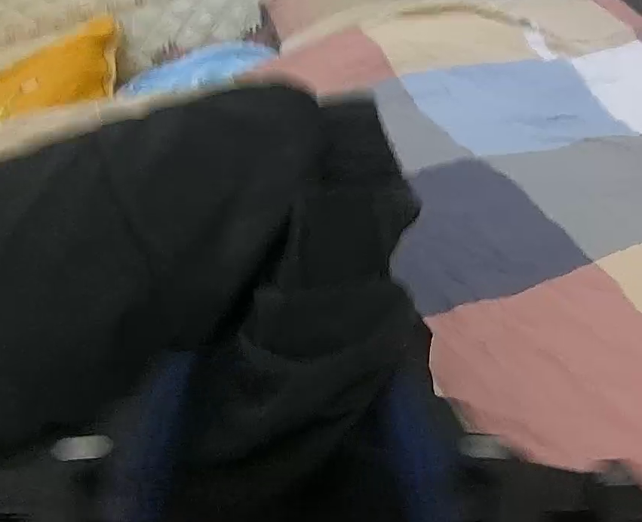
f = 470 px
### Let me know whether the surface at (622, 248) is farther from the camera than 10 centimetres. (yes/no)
Yes

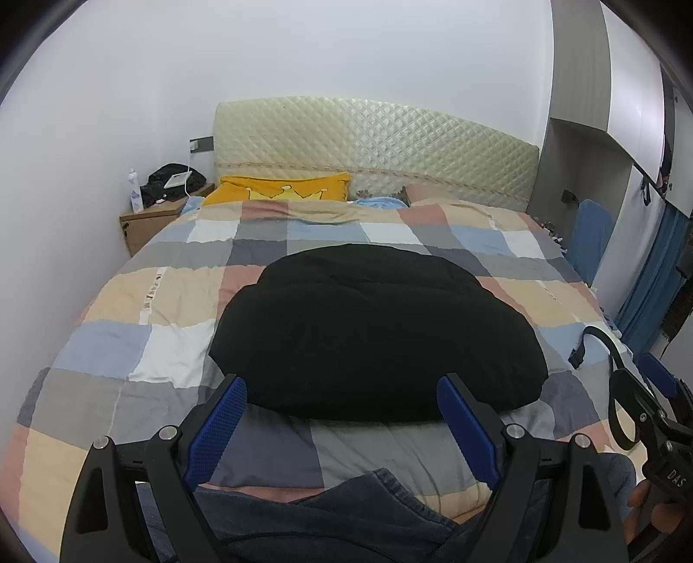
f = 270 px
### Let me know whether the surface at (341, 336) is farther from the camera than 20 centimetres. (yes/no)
Yes

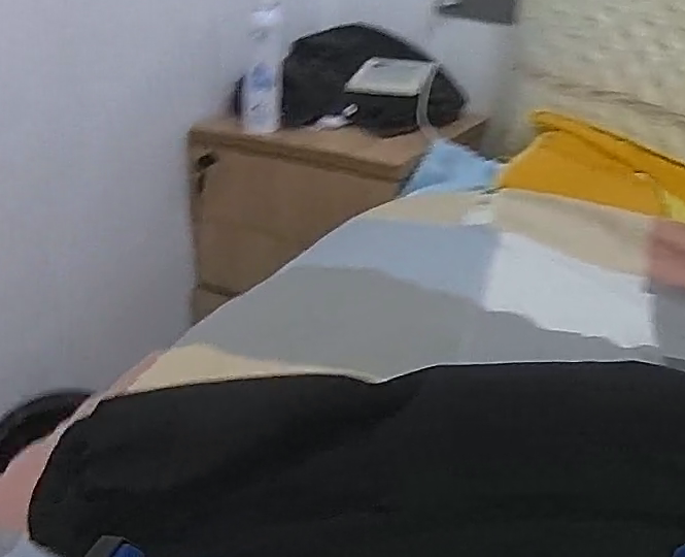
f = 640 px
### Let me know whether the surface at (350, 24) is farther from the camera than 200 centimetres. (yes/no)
No

